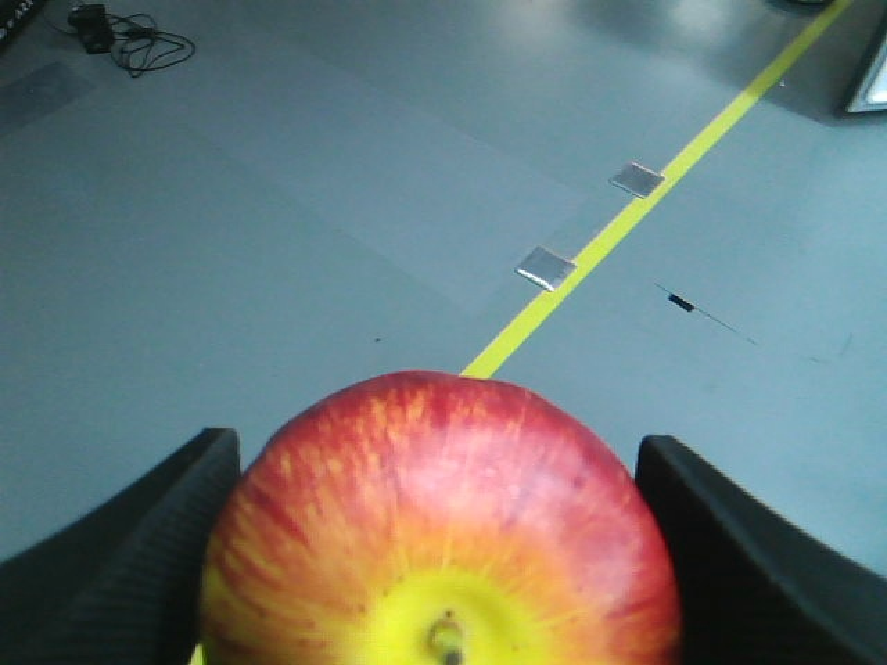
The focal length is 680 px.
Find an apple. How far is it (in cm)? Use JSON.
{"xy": [433, 518], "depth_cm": 9.2}
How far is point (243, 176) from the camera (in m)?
1.996
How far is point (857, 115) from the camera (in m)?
2.118
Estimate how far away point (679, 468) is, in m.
0.107
